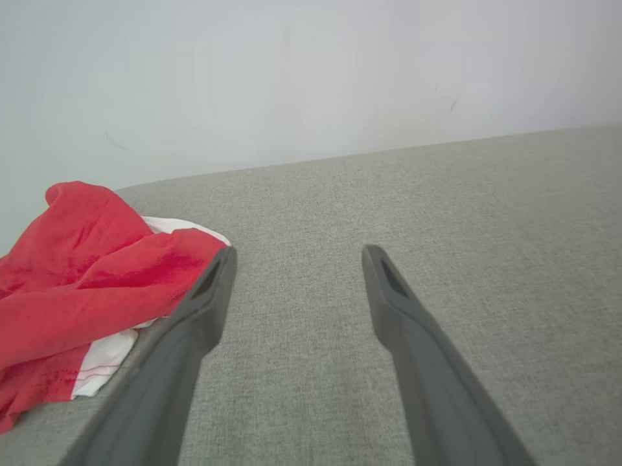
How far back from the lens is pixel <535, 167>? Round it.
32 centimetres
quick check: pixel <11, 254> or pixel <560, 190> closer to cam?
Pixel <11, 254>
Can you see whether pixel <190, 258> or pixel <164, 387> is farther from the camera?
Pixel <190, 258>
